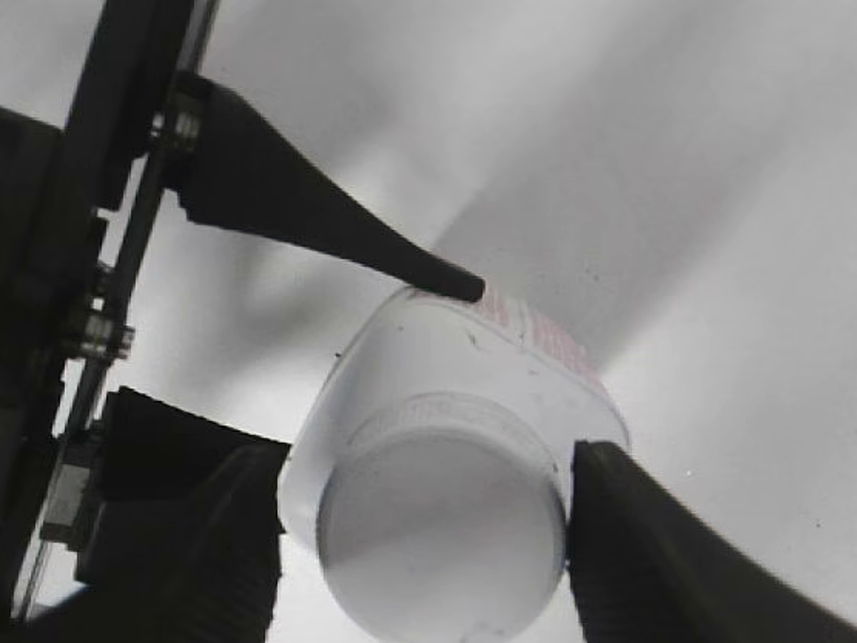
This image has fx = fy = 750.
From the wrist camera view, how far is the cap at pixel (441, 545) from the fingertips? 9 millimetres.
